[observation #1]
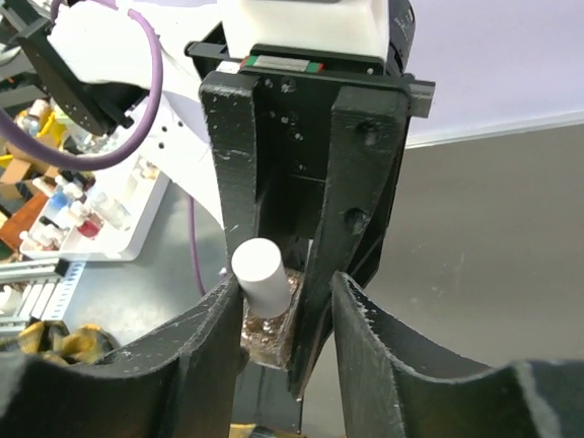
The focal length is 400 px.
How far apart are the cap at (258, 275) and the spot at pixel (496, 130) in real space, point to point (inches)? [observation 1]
About 26.9 inches.

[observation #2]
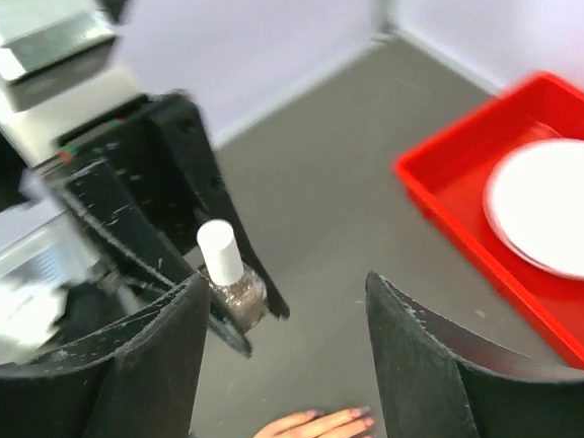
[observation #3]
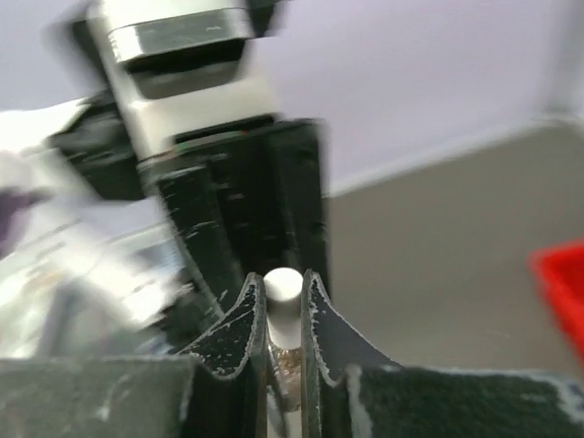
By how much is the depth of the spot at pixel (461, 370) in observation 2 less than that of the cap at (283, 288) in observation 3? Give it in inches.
2.4 inches.

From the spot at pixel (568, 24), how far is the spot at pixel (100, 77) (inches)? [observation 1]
About 25.2 inches.

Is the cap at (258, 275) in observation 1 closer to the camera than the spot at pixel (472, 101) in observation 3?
Yes.

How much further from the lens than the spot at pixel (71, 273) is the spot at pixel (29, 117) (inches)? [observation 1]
About 66.2 inches.

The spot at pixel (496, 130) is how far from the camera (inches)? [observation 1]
About 26.7 inches.

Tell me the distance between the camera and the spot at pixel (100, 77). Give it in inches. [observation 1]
About 14.0 inches.

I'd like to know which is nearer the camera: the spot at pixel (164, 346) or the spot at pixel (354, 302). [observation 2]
The spot at pixel (164, 346).

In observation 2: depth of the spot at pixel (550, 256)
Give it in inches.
About 19.5 inches.

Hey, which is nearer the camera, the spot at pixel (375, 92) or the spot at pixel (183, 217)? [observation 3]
The spot at pixel (183, 217).

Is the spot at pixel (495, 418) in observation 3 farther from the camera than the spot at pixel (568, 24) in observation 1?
No.

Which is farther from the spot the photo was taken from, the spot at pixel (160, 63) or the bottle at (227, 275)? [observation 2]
The spot at pixel (160, 63).

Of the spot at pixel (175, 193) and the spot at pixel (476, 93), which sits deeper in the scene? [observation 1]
The spot at pixel (175, 193).

